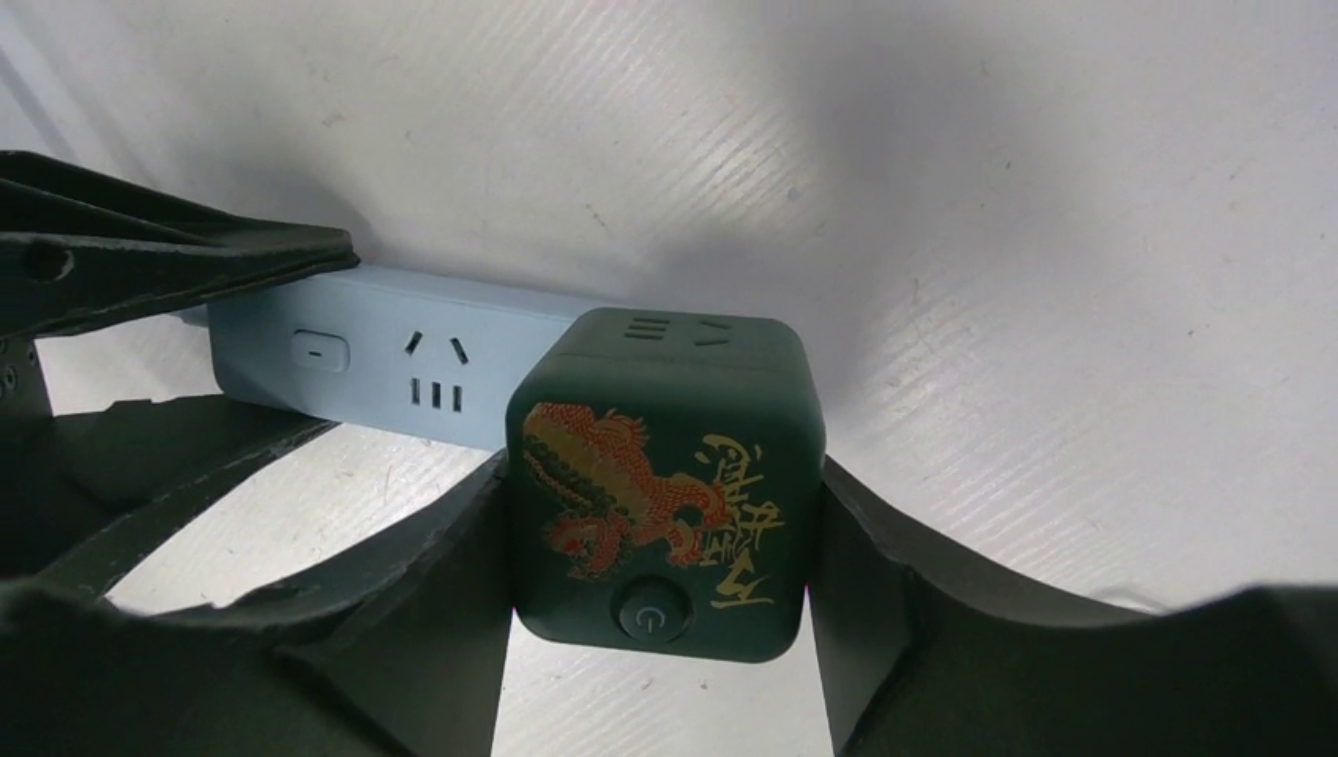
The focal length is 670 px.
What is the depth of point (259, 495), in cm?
24.7
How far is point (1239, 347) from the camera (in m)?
0.173
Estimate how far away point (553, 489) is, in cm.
11.7
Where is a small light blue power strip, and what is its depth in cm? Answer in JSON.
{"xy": [382, 347], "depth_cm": 18.5}
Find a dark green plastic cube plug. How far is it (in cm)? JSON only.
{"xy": [666, 437], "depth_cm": 11.2}
